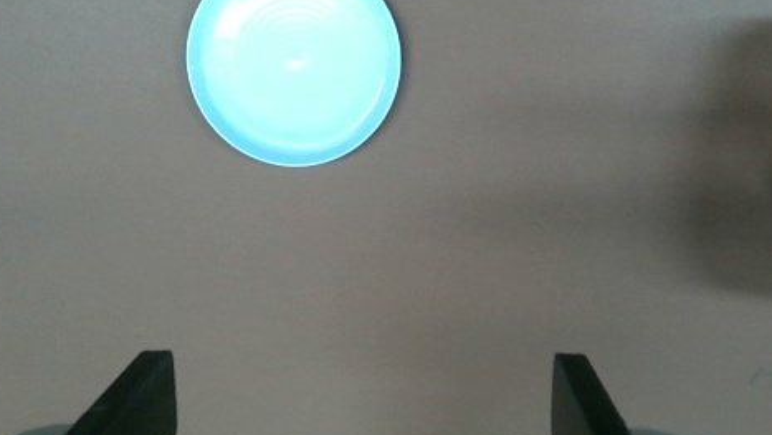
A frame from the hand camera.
> Should the TCP slide left or right to align with the light blue plate near column 293, row 50? Tell me briefly.
Hmm, left.
> My hand camera: how far up or down to the light blue plate near column 293, row 50 from my aim, in inches? Answer in a sentence.
Go 4.4 in up.
> How far must I push the gripper forward so the fingertips line up with the light blue plate near column 293, row 50, in inches? Tell me briefly.
Approximately 16.2 in.
